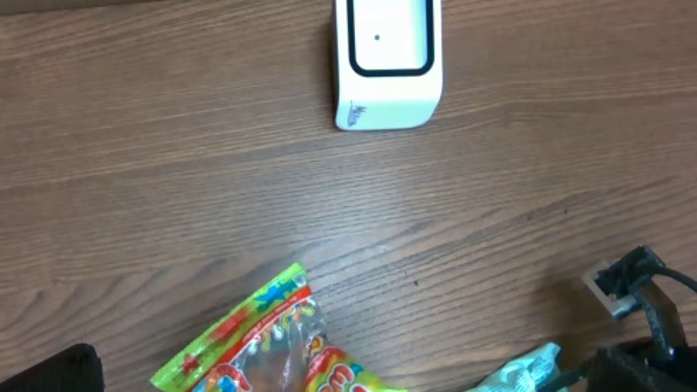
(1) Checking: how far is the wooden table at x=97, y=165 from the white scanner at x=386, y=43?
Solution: 0.268 m
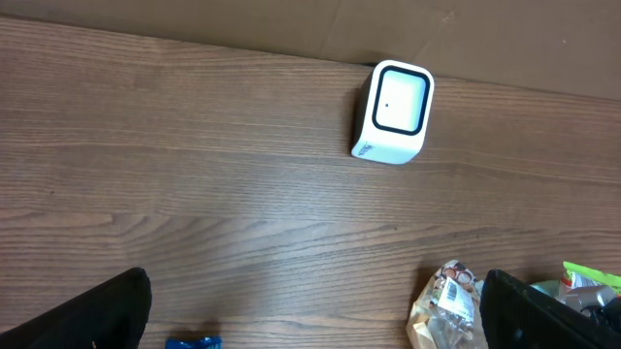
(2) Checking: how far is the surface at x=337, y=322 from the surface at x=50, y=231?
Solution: 0.363 m
